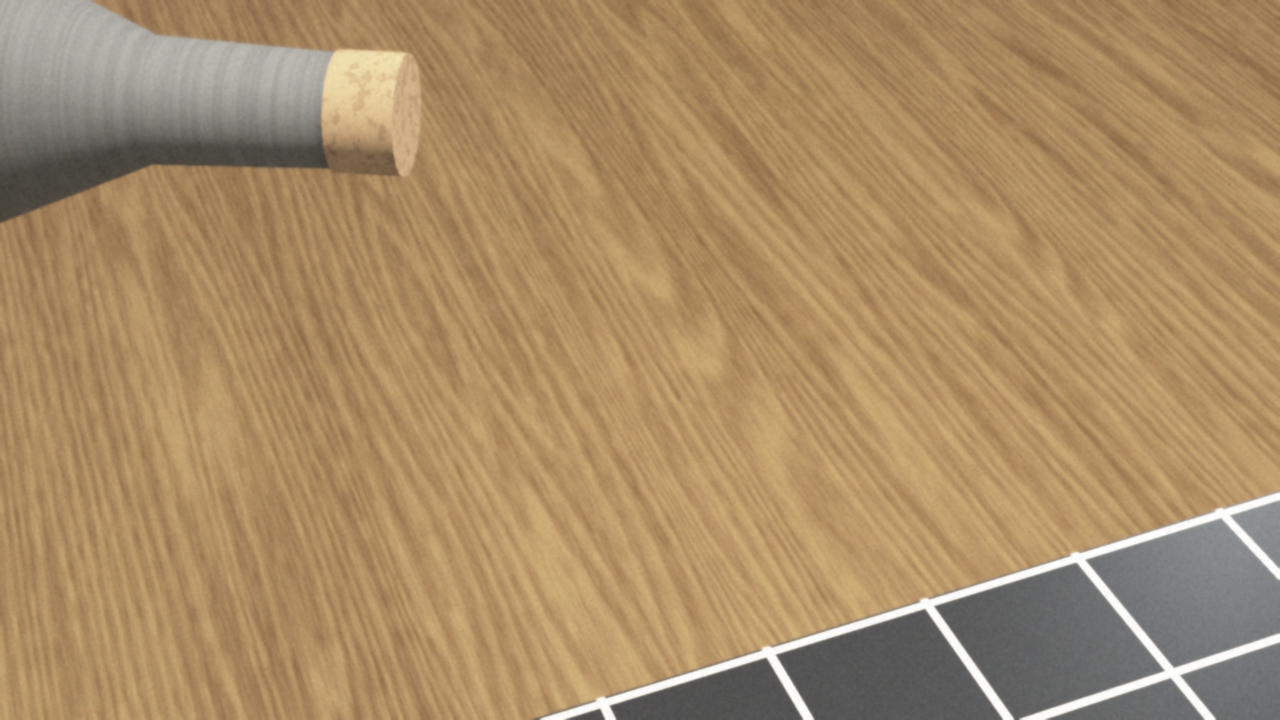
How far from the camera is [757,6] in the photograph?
290.0 centimetres

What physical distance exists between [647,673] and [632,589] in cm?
11.5

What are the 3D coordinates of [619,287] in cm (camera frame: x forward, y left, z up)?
(233.9, 2.5, 8.8)

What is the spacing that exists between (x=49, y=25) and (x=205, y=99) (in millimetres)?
41

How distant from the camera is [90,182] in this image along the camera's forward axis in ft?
1.562

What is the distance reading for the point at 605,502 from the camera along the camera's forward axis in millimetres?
2032

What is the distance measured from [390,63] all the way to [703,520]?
5.140 feet

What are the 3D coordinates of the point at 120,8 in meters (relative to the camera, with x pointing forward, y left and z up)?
(2.967, 0.797, 0.540)

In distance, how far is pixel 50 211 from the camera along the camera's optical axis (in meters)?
2.517

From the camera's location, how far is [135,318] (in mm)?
2322

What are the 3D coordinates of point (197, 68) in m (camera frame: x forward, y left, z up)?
(0.462, 0.106, 0.070)

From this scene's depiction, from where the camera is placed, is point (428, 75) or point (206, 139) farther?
point (428, 75)

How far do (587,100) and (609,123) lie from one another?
0.072 m

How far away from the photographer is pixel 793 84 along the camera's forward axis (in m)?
2.712

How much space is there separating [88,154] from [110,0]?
8.741 feet

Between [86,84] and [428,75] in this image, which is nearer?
[86,84]

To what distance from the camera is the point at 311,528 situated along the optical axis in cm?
201.5

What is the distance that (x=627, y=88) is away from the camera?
2.719m

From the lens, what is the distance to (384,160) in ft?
1.517

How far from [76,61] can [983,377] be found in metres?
1.797
